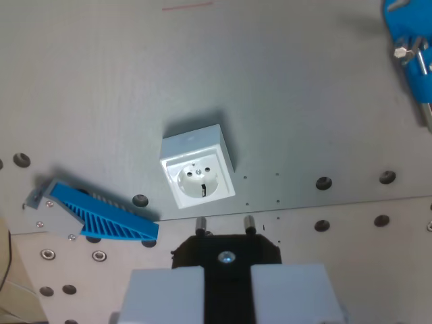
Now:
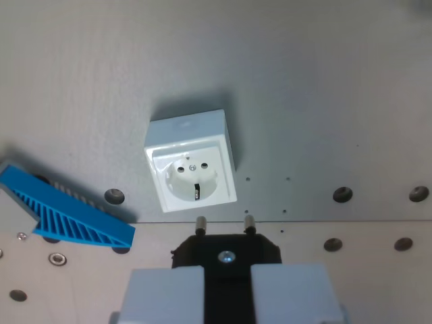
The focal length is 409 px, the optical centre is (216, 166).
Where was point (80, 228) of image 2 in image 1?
[116, 227]
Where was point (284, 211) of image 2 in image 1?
[278, 201]
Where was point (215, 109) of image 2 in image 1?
[213, 124]
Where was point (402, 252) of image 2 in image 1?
[381, 227]
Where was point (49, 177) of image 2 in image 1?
[88, 190]
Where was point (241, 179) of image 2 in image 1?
[240, 177]
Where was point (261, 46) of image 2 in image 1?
[242, 73]
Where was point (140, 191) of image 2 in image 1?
[160, 194]
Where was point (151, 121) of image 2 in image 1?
[163, 138]
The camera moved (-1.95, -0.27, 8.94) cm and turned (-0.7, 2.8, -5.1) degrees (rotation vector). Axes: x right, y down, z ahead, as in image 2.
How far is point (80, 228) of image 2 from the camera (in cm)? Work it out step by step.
Match in image 1: (116, 227)
Lens distortion: small
With the camera's turn undone = (116, 227) rotated by (0.7, -2.8, 5.1) degrees = (90, 213)
Disparity in y = 213 − 228 = -15 px
Pixels from centre = 213 − 166 = 47 px
Depth = (focal length × move down − pixels from centre × move ahead) / disparity = (409 × (-0.27) − 47 × 8.94) / (-15) = (-110.43 − 420.18) / (-15) = -530.61 / (-15) = 35.4 cm
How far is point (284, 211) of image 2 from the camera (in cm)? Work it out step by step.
Match in image 1: (278, 201)
Lens distortion: small
With the camera's turn undone = (278, 201) rotated by (0.7, -2.8, 5.1) degrees = (255, 200)
Disparity in x = 255 − 284 = -29 px
Pixels from centre = 255 − 216 = 39 px
Depth = (focal length × move right − pixels from centre × move ahead) / disparity = (409 × (-1.95) − 39 × 8.94) / (-29) = (-797.55 − 348.66) / (-29) = -1146.21 / (-29) = 39.5 cm
